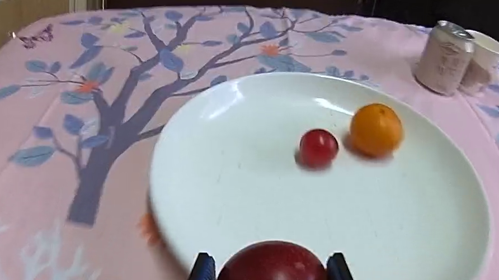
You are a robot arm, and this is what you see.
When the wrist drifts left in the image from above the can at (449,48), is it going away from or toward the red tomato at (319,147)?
toward

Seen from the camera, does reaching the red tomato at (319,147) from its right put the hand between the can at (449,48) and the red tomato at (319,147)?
yes

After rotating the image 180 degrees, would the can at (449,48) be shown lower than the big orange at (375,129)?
yes

